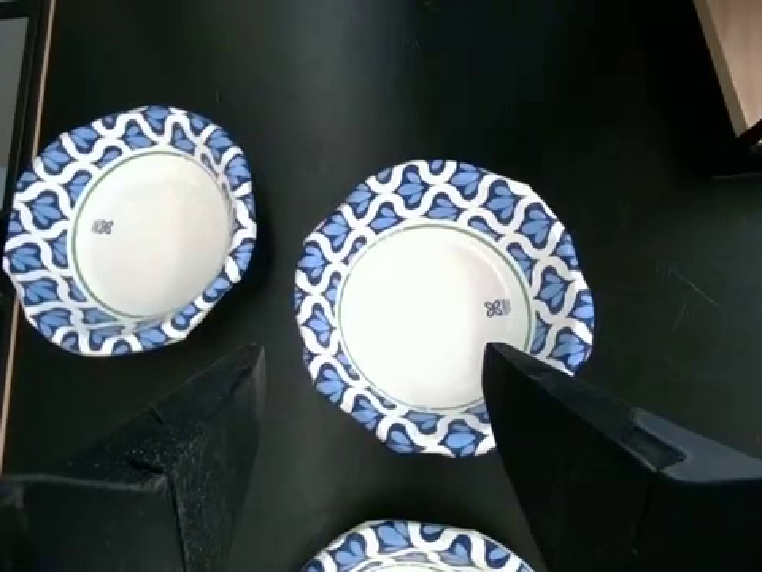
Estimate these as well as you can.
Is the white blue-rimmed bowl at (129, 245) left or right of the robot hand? left
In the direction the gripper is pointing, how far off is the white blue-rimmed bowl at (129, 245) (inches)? 11.3
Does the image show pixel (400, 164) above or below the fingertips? above
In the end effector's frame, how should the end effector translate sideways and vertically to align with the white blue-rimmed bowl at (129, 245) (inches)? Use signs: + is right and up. [-6.8, -2.2]
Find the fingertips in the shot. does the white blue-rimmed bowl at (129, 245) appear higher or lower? higher
